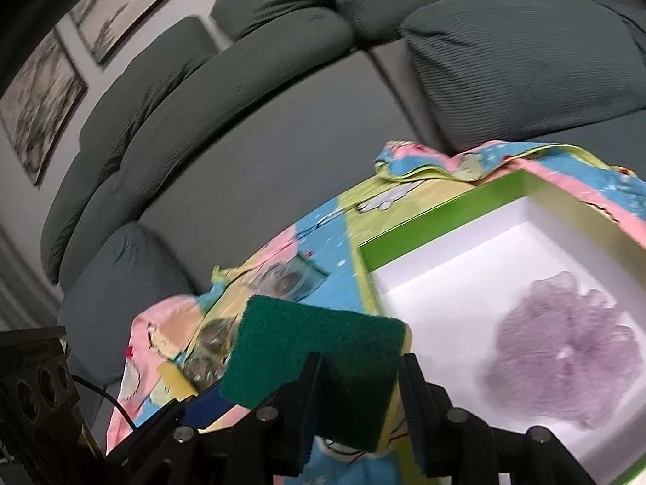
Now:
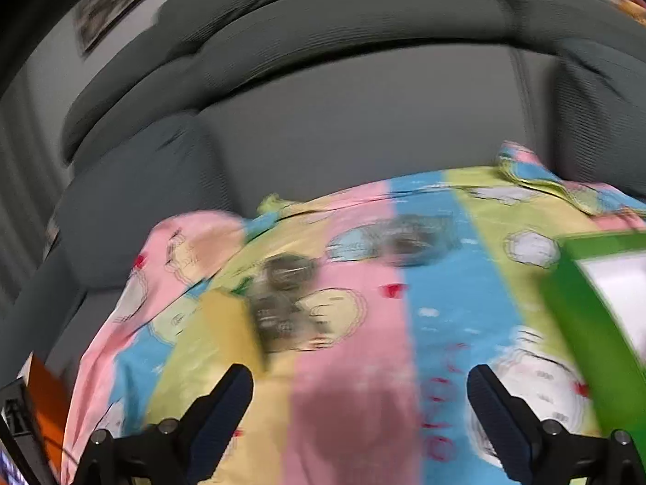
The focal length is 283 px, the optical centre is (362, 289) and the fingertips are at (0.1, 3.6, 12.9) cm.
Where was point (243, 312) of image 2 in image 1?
[179, 373]
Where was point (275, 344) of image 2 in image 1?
[205, 390]
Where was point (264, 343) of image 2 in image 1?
[198, 391]
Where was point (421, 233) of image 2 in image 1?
[284, 277]
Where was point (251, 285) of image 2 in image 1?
[194, 351]
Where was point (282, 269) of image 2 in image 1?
[209, 333]
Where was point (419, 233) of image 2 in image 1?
[282, 277]
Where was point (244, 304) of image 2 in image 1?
[177, 367]
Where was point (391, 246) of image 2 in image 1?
[270, 293]
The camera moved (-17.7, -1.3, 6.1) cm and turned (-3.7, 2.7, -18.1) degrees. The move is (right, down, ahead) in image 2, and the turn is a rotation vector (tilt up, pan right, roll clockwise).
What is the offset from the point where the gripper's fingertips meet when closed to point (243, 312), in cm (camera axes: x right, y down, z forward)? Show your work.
Same point in image 1: (179, 373)
Lens distortion: too large to triangulate
Depth by eye ≈ 24.1 cm
Right of the camera ≈ -10.9 cm
Down from the camera ≈ 2.1 cm
From the fingertips = (right, down, depth) − fingertips = (-10.9, 2.1, 24.1) − (0.1, 3.6, 12.9) = (-11.0, -1.5, 11.2) cm
Between the fingers? no
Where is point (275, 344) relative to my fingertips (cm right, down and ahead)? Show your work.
Same point in image 1: (205, 390)
Lens distortion: too large to triangulate
Depth by eye ≈ 27.9 cm
Right of the camera ≈ -9.1 cm
Down from the camera ≈ 5.7 cm
From the fingertips = (right, down, depth) − fingertips = (-9.1, 5.7, 27.9) − (0.1, 3.6, 12.9) = (-9.2, 2.1, 15.0) cm
Between the fingers? no
